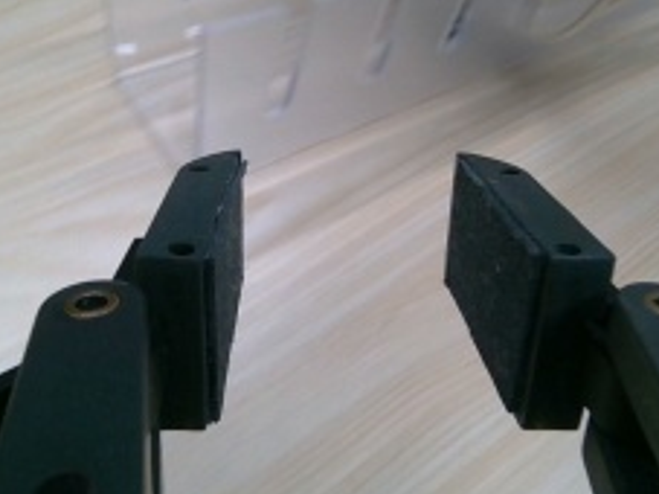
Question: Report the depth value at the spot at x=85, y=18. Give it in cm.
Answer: About 24.9 cm.

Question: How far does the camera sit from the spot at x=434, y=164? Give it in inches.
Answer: About 9.5 in.

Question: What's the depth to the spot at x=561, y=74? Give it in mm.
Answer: About 290 mm.

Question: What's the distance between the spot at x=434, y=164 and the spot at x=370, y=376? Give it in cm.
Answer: About 9.2 cm.

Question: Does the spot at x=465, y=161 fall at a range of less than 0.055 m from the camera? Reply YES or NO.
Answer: NO.

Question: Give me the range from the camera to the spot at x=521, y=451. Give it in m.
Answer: About 0.182 m.

